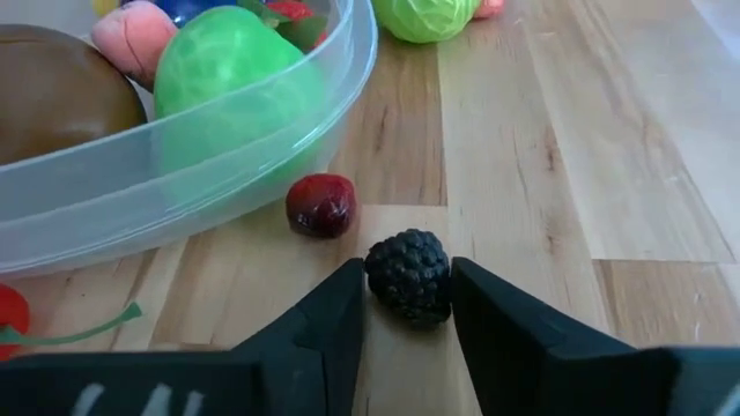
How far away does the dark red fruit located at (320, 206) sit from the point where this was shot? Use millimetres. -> 114 millimetres, roughly.
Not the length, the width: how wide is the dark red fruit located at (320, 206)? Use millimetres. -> About 22 millimetres, judging by the image.
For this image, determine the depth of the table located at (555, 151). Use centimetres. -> 14 centimetres or so.
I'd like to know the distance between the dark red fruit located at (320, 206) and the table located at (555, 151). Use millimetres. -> The distance is about 91 millimetres.
